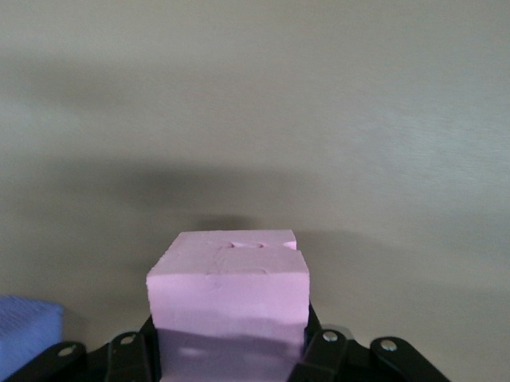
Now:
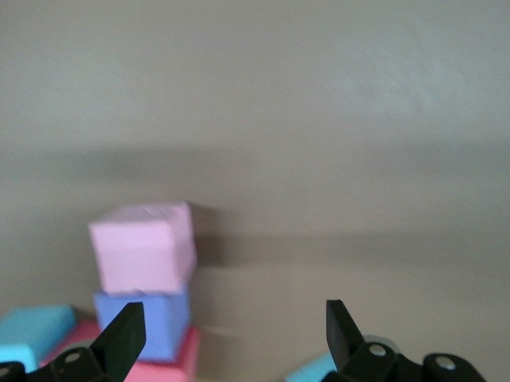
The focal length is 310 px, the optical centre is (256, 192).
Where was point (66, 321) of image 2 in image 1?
out of view
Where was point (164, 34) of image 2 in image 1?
[67, 81]
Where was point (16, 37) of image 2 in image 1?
out of view
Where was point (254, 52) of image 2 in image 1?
[148, 109]
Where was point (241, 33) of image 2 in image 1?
[138, 90]
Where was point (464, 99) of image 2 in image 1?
[367, 191]
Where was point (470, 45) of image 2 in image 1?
[375, 133]
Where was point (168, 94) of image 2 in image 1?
[63, 138]
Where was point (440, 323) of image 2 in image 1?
out of view
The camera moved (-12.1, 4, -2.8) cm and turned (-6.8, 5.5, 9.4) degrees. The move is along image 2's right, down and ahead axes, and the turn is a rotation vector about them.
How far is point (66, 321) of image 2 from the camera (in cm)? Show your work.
In image 1: out of view, so can't triangulate
Estimated depth ≈ 31.4 cm
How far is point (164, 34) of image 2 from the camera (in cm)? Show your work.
In image 1: (67, 81)
Lens distortion: small
Without the rotation = (67, 81) rotated by (6.8, -5.5, -9.4) degrees = (-8, 68)
Disparity in x = -8 − 164 = -172 px
Pixels from centre = -8 − 256 = -264 px
Depth = (focal length × move right − pixels from centre × move ahead) / disparity = (310 × (-12.1) − (-264) × (-2.8)) / (-172) = (-3751 − 739.2) / (-172) = -4490.2 / (-172) = 26.1 cm
